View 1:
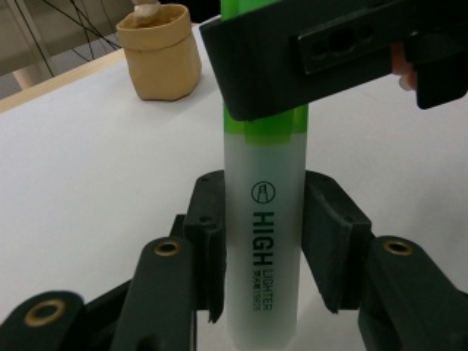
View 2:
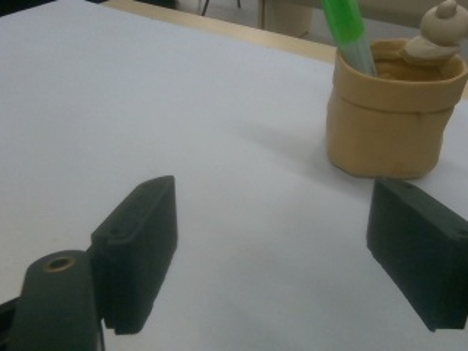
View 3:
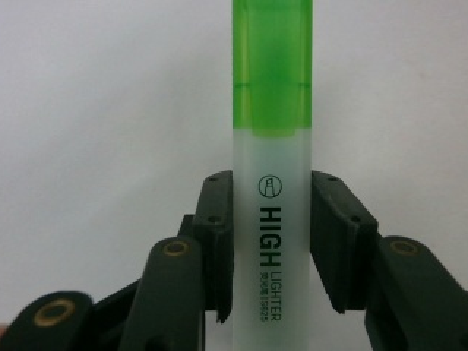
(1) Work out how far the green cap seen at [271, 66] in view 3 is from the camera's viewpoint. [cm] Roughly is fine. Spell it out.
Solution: Eight centimetres.
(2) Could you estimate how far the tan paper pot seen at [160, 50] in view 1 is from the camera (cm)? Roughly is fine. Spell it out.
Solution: Thirty centimetres.
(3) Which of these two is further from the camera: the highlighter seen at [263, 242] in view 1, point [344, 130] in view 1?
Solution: Point [344, 130] in view 1.
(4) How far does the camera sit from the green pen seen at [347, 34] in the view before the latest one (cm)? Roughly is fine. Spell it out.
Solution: Nineteen centimetres.
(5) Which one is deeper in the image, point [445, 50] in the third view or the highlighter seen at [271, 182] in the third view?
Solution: Point [445, 50] in the third view.
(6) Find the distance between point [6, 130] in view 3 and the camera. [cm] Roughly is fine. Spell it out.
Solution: Sixteen centimetres.
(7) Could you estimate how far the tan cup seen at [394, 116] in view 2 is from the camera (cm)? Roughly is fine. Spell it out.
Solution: Nineteen centimetres.
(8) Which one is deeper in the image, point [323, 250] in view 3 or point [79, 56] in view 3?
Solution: Point [79, 56] in view 3.
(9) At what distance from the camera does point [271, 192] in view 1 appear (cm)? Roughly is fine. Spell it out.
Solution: Eight centimetres.
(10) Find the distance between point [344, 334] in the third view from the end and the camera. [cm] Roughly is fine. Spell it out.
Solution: Sixteen centimetres.
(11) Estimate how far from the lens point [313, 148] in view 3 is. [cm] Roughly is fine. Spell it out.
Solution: Fifteen centimetres.
